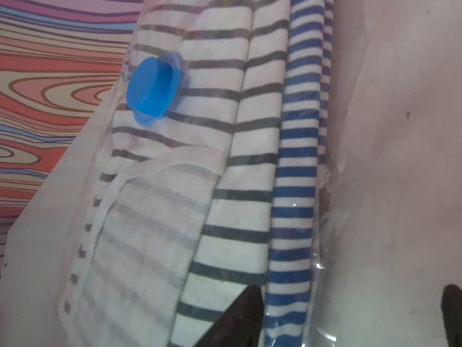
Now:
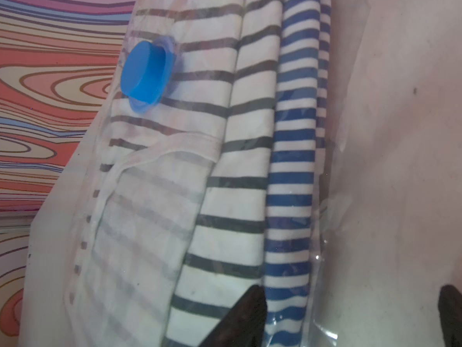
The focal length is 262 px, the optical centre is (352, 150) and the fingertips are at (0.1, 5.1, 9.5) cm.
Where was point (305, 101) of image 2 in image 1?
[308, 121]
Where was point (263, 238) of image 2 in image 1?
[267, 248]
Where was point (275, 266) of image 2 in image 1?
[279, 273]
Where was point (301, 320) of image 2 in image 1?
[302, 324]
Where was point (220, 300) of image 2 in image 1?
[226, 307]
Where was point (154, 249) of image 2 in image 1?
[159, 258]
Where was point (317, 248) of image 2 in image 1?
[317, 257]
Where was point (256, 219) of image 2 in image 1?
[261, 229]
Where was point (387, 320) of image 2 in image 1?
[381, 324]
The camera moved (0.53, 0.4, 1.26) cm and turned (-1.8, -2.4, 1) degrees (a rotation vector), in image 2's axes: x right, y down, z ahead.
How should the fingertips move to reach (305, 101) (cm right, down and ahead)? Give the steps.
Match in image 1: (308, 121)
Lens distortion: small
With the camera's turn undone = (308, 121) rotated by (1.8, 2.4, -1) degrees = (318, 114)
Shift in x = 318 - 305 = 13 px
Pixels from centre = 318 - 352 = -34 px
Depth = (focal length * move right - pixels from centre * move ahead) / shift = (262 * 0.53 - (-34) * 1.26) / 13 = (138.86 - (-42.84)) / 13 = 181.7 / 13 = 14.0 cm
Right of the camera = (x - centre x) * depth / focal length = (305 - 352) * 14.0 / 262 = -2.5 cm
Down from the camera = (y - centre y) * depth / focal length = (101 - 150) * 14.0 / 262 = -2.6 cm
From the fingertips = (right, down, depth) - fingertips = (-2.5, -2.6, 14.0) - (0.1, 5.1, 9.5) = (-2.6, -7.7, 4.5) cm
Between the fingers? no
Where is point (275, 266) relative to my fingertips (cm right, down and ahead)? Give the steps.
Match in image 1: (279, 273)
Lens distortion: small
With the camera's turn undone = (279, 273) rotated by (1.8, 2.4, -1) degrees = (294, 263)
Shift in x = 294 - 275 = 19 px
Pixels from centre = 294 - 352 = -58 px
Depth = (focal length * move right - pixels from centre * move ahead) / shift = (262 * 0.53 - (-58) * 1.26) / 19 = (138.86 - (-73.08)) / 19 = 211.94 / 19 = 11.2 cm
Right of the camera ≈ -3.3 cm
Down from the camera ≈ 4.6 cm
From the fingertips = (right, down, depth) - fingertips = (-3.3, 4.6, 11.2) - (0.1, 5.1, 9.5) = (-3.4, -0.5, 1.7) cm
Between the fingers? no
